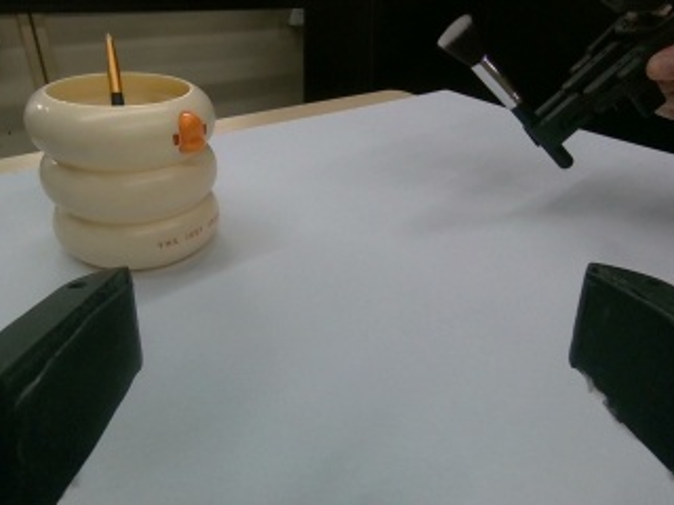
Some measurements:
Operator: depth from camera for the makeup brush @ 485,64
Use inches. Return JSON.
Robot: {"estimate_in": 13.4}
Operator: Find the distance between the orange-handled stick @ 114,68 and the cream ringed holder @ 127,175. Use inches. Return JSON.
Robot: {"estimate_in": 3.4}
Operator: Judging from the image, how far is pixel 468,104 from the makeup brush @ 485,64 (inches)? Return JSON.
Robot: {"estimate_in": 13.5}
Operator: So how far is pixel 276,369 from pixel 426,133 (inches)? Return JSON.
Robot: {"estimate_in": 15.7}
